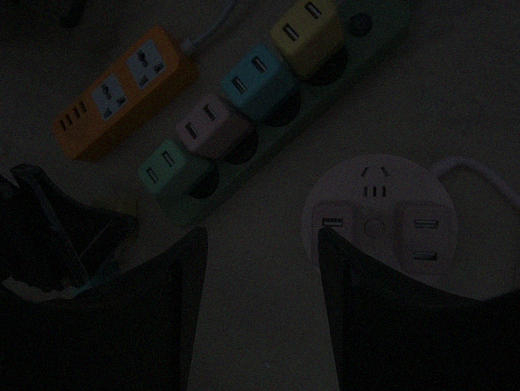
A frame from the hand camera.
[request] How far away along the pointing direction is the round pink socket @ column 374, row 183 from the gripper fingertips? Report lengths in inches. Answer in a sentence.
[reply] That'd be 2.8 in.
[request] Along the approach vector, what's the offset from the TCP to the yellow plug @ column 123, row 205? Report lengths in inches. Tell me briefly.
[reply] About 4.3 in along the axis.
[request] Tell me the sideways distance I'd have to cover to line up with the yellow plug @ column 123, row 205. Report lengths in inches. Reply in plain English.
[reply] Roughly 5.5 in to the left for the yellow plug @ column 123, row 205.
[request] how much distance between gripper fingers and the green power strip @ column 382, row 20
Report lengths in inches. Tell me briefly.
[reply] About 7.1 in straight-line.
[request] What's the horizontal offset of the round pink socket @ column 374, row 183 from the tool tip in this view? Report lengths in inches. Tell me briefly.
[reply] About 3.1 in to the right.
